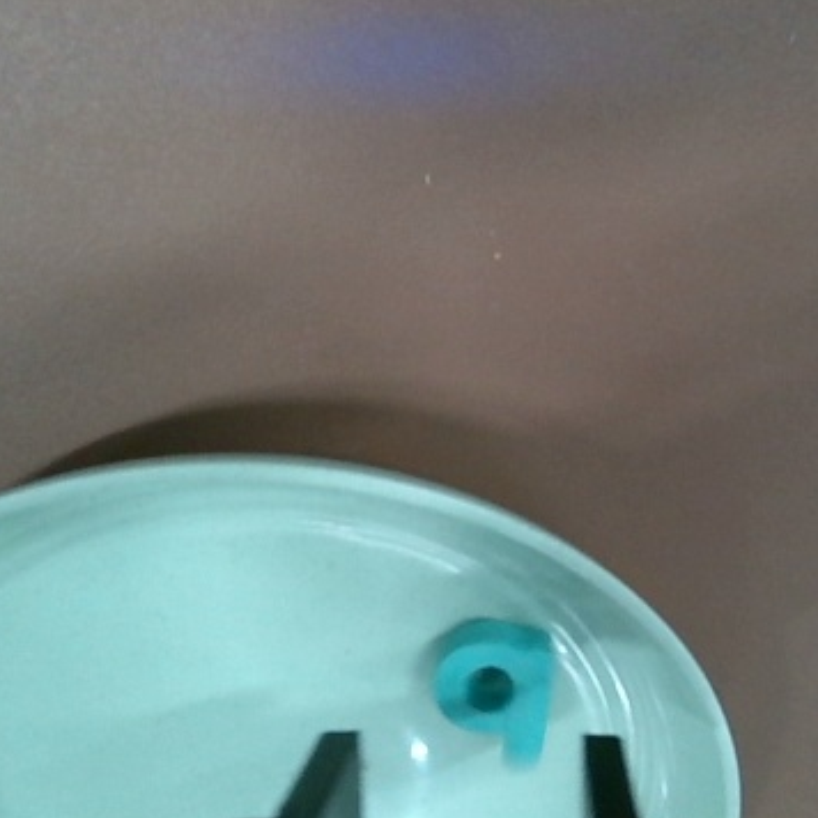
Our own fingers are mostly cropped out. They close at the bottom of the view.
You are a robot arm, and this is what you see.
Aligning with the green plate at x=70, y=667. Lateral correction? Vertical correction (mm)? Reply in plain English. Answer: 81 millimeters left and 18 millimeters up.
In this picture, how far from the camera is the green plate at x=70, y=667 (mm)? Reply in plain English. Answer: Depth: 175 millimeters.
